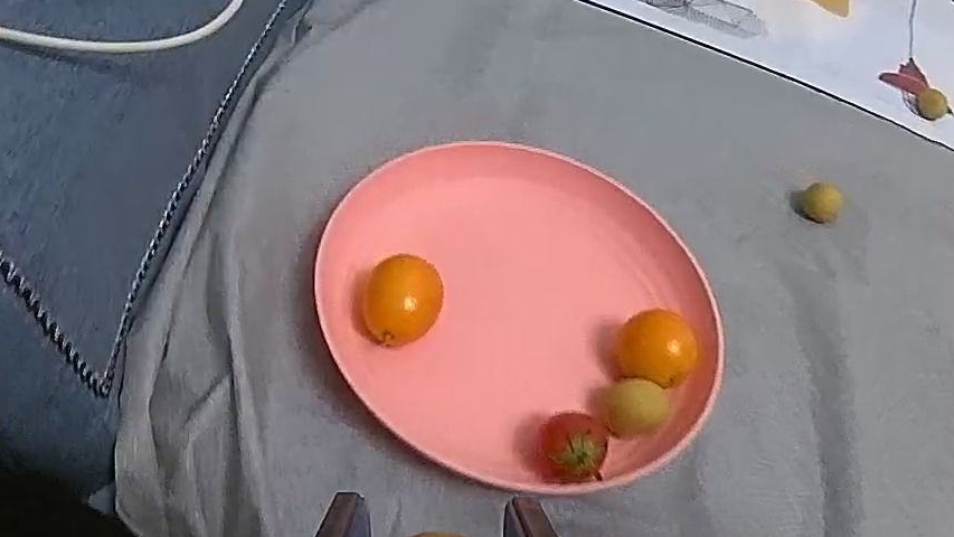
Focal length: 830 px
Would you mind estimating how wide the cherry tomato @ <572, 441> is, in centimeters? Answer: About 2.9 centimeters, judging by the image.
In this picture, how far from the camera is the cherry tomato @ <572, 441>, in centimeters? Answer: 34.5 centimeters from the camera.
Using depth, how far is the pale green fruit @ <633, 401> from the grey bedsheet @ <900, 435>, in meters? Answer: About 0.177 meters.
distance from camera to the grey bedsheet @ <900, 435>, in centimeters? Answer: The grey bedsheet @ <900, 435> sits about 41.1 centimeters away.
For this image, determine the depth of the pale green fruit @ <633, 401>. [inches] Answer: It's 14.5 inches away.
